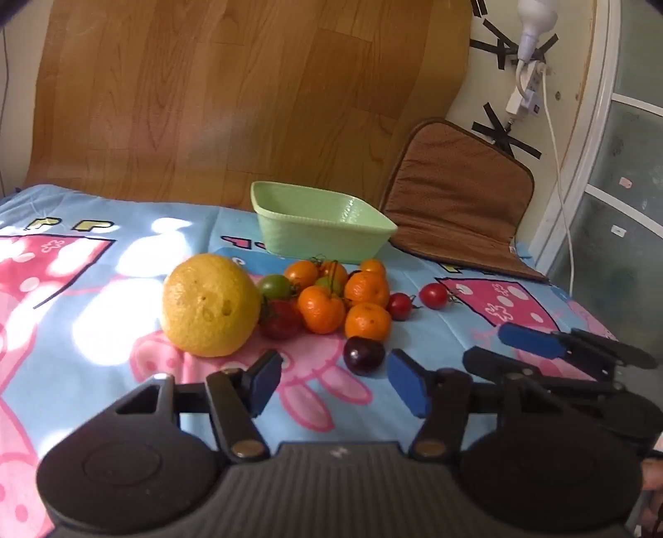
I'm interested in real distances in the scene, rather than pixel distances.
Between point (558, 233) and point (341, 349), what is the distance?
728mm

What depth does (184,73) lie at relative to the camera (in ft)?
1.139

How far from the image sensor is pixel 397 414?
0.191 metres

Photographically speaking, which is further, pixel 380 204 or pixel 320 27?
pixel 380 204

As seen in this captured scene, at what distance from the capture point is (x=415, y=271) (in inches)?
15.96

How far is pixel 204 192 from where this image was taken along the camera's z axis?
1.495 feet

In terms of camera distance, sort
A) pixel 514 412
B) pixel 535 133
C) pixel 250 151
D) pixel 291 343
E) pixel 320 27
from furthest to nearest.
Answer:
pixel 535 133
pixel 250 151
pixel 320 27
pixel 291 343
pixel 514 412

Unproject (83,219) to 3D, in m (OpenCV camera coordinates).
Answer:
(-0.336, -0.086, 0.296)

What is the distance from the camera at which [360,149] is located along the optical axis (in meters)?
0.499

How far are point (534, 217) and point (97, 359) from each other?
89.1cm

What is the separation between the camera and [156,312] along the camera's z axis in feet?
0.679

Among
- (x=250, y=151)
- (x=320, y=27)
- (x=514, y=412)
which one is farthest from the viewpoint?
(x=250, y=151)

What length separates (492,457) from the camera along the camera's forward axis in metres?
0.053

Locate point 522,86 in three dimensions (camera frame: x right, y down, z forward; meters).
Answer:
(0.362, -0.393, 0.438)

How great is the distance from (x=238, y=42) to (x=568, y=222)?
2.667 ft

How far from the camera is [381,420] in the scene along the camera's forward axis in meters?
0.183

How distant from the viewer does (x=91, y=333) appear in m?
0.165

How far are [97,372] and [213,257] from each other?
0.360 feet

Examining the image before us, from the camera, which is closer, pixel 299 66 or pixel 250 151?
pixel 299 66

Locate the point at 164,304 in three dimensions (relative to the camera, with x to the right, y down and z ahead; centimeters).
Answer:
(-10.5, 1.2, 16.4)

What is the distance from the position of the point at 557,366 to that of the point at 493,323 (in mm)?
98

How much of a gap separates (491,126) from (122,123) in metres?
0.693

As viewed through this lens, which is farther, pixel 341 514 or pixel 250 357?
pixel 250 357
